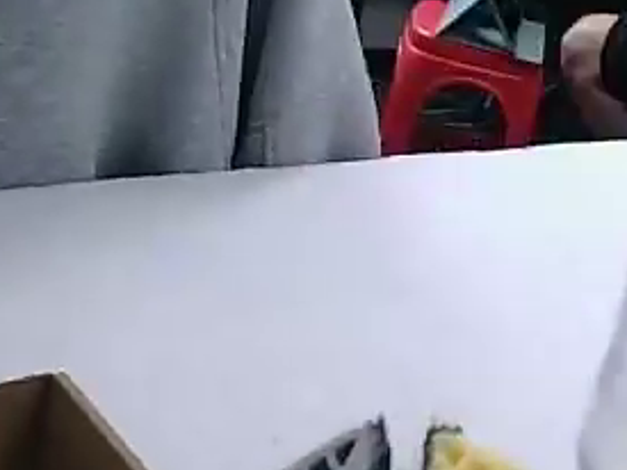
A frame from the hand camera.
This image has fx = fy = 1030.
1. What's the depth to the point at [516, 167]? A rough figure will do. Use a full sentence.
The point at [516, 167] has a depth from the camera of 0.64 meters.
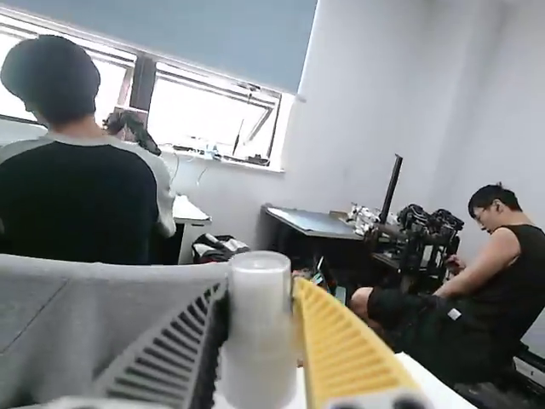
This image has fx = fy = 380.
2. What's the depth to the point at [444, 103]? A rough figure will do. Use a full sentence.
The point at [444, 103] has a depth from the camera of 2.77 meters.
